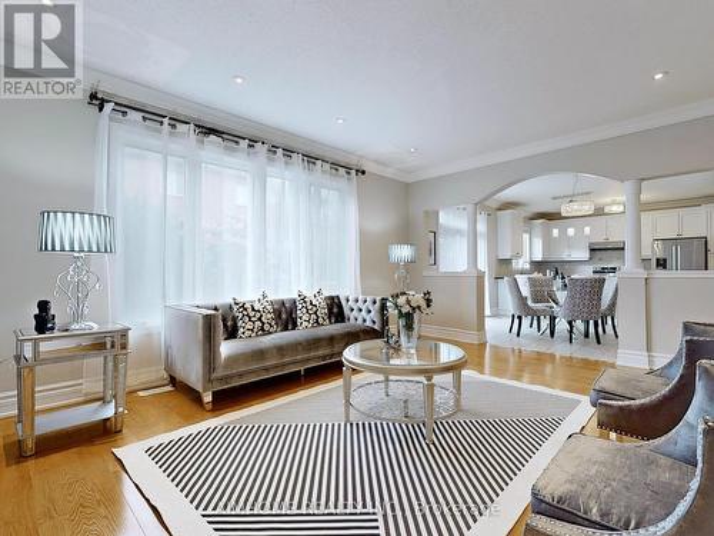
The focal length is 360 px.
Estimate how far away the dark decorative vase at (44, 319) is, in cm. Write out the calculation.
Endpoints: (43, 299), (45, 334)
Physical size ≈ 22.6 cm
Size in the image = √((45 − 43)² + (334 − 299)²) = 35 px
Distance from the camera = focal length × physical size ÷ size in the image = 360 × 22.6 ÷ 35 = 232.5 cm
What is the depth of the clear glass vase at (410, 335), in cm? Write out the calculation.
Endpoints: (409, 313), (409, 352)
Physical size ≈ 31.6 cm
Size in the image = 352 − 313 = 39 px
Distance from the camera = focal length × physical size ÷ size in the image = 360 × 31.6 ÷ 39 = 291.7 cm
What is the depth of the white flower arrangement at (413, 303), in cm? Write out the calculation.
Endpoints: (389, 303), (433, 301)
Physical size ≈ 34.8 cm
Size in the image = √((433 − 389)² + (303 − 301)²) = 44 px
Distance from the camera = focal length × physical size ÷ size in the image = 360 × 34.8 ÷ 44 = 284.7 cm
